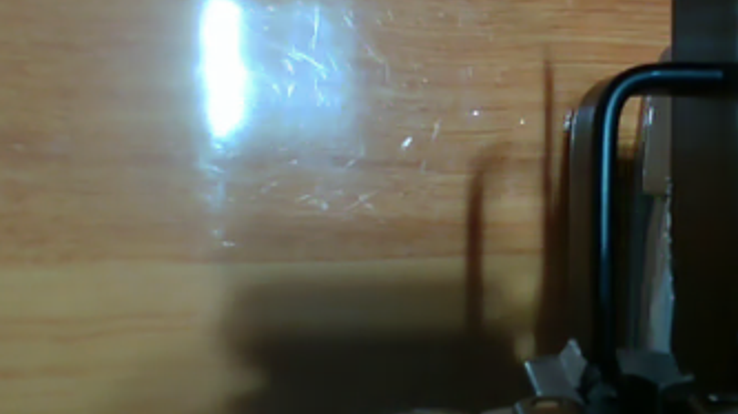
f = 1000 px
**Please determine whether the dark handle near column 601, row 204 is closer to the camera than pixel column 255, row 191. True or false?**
true

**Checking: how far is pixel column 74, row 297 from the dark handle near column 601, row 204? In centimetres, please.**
23.9 cm

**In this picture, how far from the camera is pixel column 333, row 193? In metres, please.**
0.363 m

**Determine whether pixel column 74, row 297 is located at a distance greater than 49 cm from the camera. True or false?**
false

